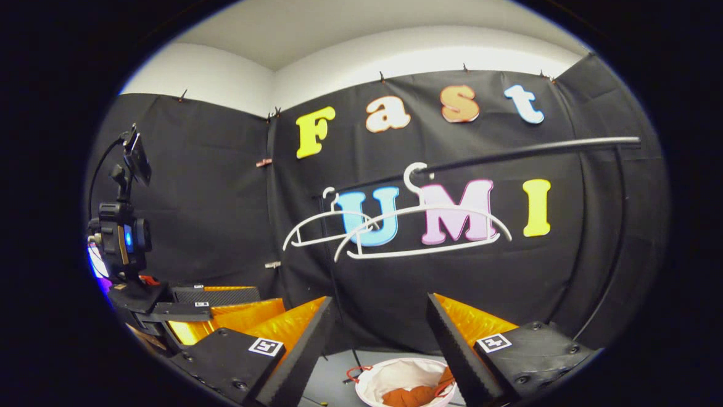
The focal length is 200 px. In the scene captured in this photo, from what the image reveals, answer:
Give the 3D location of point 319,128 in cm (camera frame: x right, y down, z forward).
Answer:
(-23.6, -46.9, 100.3)

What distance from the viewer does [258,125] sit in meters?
1.063

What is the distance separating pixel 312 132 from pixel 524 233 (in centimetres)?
121.3

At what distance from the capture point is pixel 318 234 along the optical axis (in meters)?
1.013

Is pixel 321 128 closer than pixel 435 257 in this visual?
No

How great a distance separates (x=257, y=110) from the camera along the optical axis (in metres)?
1.268

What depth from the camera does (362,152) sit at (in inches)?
36.34

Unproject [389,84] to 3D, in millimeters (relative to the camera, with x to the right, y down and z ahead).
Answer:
(138, -733, 879)

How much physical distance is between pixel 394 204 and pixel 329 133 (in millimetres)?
549

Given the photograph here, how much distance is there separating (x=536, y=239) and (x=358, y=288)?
0.922m

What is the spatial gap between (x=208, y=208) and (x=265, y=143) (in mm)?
602

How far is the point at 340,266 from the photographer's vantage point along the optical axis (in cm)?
96.7

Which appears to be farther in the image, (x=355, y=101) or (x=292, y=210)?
(x=292, y=210)

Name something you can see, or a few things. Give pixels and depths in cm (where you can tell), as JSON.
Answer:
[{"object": "orange garment", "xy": [411, 396]}, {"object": "rail", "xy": [535, 152], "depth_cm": 17.1}, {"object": "hamper", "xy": [377, 380]}]

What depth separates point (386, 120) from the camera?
0.883m

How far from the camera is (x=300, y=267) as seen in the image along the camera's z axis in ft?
3.456

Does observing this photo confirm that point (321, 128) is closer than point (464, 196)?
No

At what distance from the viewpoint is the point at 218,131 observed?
0.833 metres
